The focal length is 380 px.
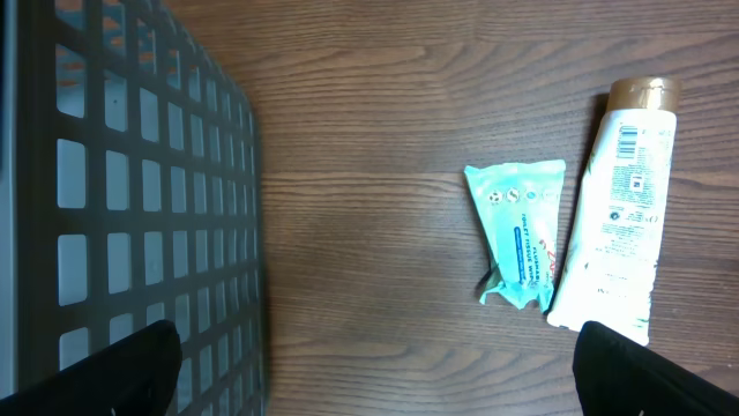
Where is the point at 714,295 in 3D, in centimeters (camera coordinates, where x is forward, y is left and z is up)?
(31.6, -29.2, -7.3)

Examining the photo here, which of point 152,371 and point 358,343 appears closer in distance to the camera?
point 152,371

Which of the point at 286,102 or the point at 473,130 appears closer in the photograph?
the point at 473,130

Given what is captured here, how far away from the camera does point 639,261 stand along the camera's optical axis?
296 mm

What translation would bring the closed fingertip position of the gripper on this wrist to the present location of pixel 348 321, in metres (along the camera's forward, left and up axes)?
(0.268, 0.021, -0.075)

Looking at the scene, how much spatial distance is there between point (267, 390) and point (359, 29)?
14.42 inches

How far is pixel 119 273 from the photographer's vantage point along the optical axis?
16.1cm

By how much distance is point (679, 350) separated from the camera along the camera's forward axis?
0.319m

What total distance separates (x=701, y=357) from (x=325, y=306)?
13.05 inches

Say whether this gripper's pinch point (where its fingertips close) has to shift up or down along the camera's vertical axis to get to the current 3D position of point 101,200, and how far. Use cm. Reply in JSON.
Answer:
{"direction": "up", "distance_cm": 3.7}

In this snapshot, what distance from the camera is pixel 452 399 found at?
0.347 meters

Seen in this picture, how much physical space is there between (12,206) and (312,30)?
32.1 cm

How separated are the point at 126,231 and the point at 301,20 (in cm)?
29.5

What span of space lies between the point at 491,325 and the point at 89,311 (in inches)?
11.96

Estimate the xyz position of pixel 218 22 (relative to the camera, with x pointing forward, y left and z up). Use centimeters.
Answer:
(39.2, 16.1, 19.7)

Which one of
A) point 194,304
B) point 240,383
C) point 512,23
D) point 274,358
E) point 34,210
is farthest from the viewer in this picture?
point 274,358

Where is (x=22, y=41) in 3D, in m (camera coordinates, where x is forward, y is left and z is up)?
(0.120, 0.113, 0.054)

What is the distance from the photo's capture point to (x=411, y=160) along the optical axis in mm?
358

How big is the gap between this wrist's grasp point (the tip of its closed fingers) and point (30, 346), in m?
0.110

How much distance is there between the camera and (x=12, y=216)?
0.378ft

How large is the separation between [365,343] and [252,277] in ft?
0.407

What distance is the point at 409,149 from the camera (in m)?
0.358

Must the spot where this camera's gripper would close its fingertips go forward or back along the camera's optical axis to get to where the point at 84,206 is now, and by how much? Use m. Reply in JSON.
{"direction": "forward", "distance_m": 0.048}

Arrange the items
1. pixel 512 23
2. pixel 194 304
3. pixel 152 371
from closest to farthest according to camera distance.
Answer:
pixel 152 371 < pixel 194 304 < pixel 512 23

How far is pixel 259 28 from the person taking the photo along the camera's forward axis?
1.263ft

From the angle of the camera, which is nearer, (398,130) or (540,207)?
(540,207)

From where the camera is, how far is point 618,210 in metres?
0.300
